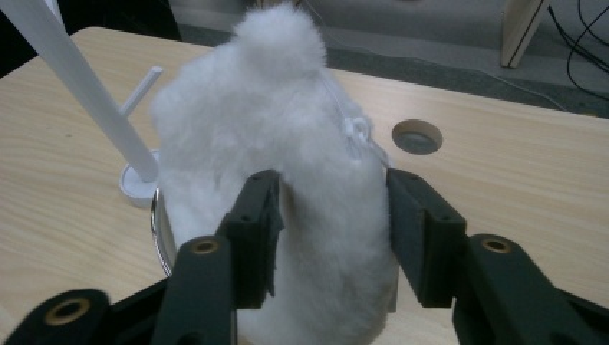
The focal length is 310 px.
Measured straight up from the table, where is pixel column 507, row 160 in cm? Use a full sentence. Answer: Measured up from the table, pixel column 507, row 160 is at 0.0 centimetres.
